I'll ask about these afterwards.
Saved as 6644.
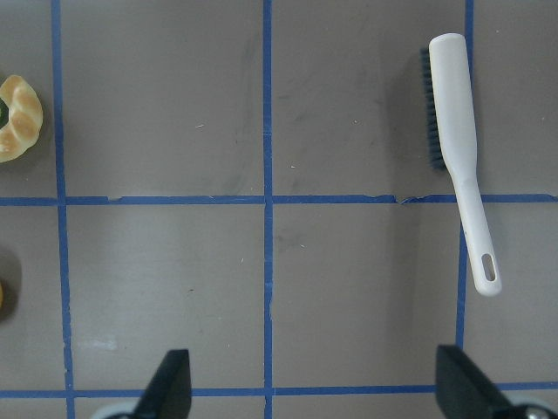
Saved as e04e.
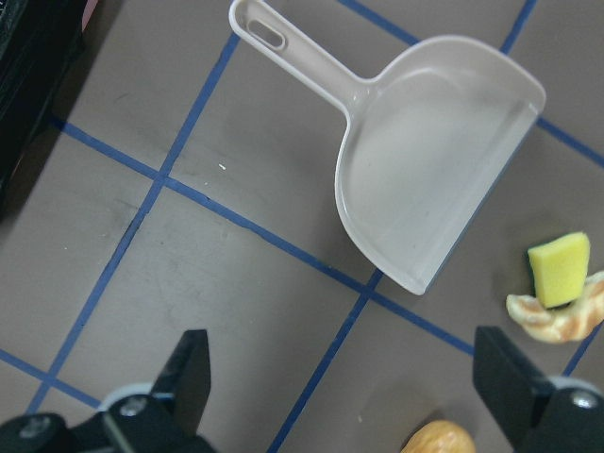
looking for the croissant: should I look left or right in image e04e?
right

